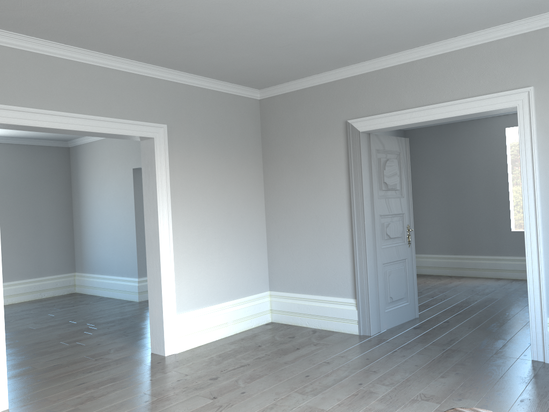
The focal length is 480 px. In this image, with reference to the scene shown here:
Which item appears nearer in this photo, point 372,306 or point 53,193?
point 372,306

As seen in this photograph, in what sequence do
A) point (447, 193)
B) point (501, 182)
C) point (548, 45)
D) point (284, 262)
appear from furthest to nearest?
1. point (447, 193)
2. point (501, 182)
3. point (284, 262)
4. point (548, 45)

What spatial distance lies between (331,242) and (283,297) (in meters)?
0.94

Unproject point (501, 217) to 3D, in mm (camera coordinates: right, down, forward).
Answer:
(3701, 239, 7769)

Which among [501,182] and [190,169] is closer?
[190,169]

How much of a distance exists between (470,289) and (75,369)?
17.6 ft

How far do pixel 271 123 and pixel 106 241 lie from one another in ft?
13.1

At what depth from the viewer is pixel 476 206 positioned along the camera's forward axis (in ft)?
26.3

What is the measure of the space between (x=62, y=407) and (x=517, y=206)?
9195mm

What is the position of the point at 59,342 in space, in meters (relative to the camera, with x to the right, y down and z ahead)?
(-2.35, 1.52, 5.19)

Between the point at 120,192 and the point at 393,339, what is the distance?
497 centimetres

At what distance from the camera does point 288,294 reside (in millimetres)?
5482

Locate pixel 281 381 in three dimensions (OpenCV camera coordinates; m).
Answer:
(0.06, 1.38, 3.69)

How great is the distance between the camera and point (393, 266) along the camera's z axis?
5.17m

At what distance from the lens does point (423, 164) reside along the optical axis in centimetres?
859

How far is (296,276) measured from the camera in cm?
542

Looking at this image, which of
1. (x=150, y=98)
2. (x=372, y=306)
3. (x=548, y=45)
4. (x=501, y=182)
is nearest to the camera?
(x=548, y=45)

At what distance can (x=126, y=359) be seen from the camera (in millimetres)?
4462

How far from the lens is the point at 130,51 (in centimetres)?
404

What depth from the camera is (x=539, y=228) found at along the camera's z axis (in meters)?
3.78

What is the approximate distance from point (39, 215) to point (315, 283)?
5.47 m

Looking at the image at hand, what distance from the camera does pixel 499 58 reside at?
397 centimetres

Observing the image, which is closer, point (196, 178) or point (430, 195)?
point (196, 178)
